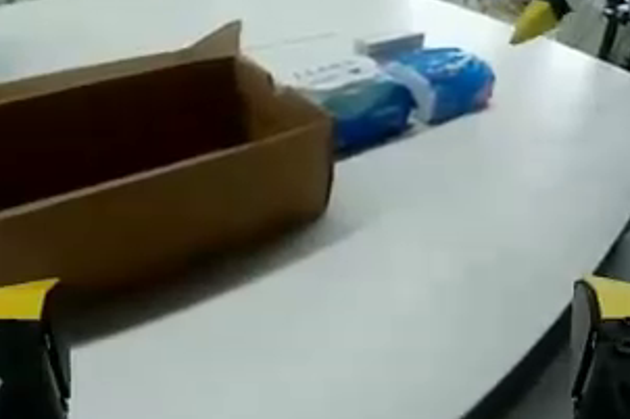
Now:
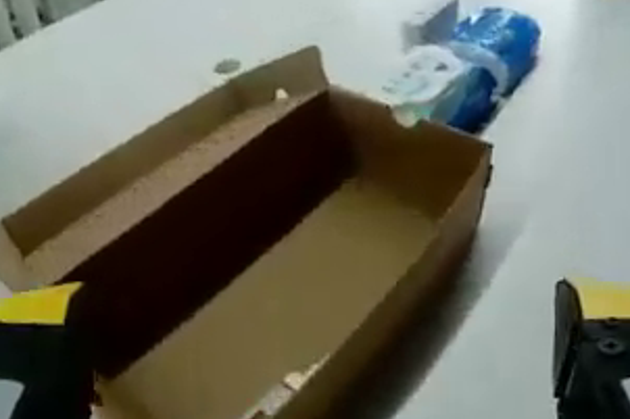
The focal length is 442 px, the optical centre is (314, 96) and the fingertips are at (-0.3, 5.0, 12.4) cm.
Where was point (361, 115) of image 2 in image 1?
[254, 81]
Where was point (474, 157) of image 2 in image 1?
[308, 120]
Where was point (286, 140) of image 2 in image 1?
[187, 84]
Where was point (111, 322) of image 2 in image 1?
out of view
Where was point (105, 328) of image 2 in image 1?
out of view
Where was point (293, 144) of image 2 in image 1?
[192, 90]
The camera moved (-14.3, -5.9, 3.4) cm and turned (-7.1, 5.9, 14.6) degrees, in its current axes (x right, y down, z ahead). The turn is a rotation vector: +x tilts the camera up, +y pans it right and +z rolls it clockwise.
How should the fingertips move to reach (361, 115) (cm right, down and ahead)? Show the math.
Same point in image 1: (254, 81)
Lens distortion: small
Without the rotation = (254, 81) rotated by (7.1, -5.9, -14.6) degrees = (197, 47)
Shift in x = 197 − 361 = -164 px
Pixels from centre = 197 − 314 = -117 px
Depth = (focal length × move right − pixels from centre × move ahead) ÷ shift = (442 × (-14.3) − (-117) × 3.4) ÷ (-164) = (-6320.6 − (-397.8)) ÷ (-164) = -5922.8 ÷ (-164) = 36.1 cm
Right of the camera = (x − centre x) × depth ÷ focal length = (361 − 314) × 36.1 ÷ 442 = 3.8 cm
Down from the camera = (y − centre y) × depth ÷ focal length = (115 − 96) × 36.1 ÷ 442 = 1.6 cm
Offset = (right, down, depth) − fingertips = (3.8, 1.6, 36.1) − (-0.3, 5.0, 12.4) = (4.1, -3.4, 23.7) cm
Between the fingers? no
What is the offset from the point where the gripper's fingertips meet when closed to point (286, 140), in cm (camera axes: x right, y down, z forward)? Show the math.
Same point in image 1: (187, 84)
Lens distortion: small
Without the rotation = (187, 84) rotated by (7.1, -5.9, -14.6) degrees = (129, 68)
Shift in x = 129 − 286 = -157 px
Pixels from centre = 129 − 314 = -185 px
Depth = (focal length × move right − pixels from centre × move ahead) ÷ shift = (442 × (-14.3) − (-185) × 3.4) ÷ (-157) = (-6320.6 − (-629)) ÷ (-157) = -5691.6 ÷ (-157) = 36.3 cm
Right of the camera = (x − centre x) × depth ÷ focal length = (286 − 314) × 36.3 ÷ 442 = -2.3 cm
Down from the camera = (y − centre y) × depth ÷ focal length = (140 − 96) × 36.3 ÷ 442 = 3.6 cm
Offset = (right, down, depth) − fingertips = (-2.3, 3.6, 36.3) − (-0.3, 5.0, 12.4) = (-2.0, -1.4, 23.9) cm
Between the fingers? no
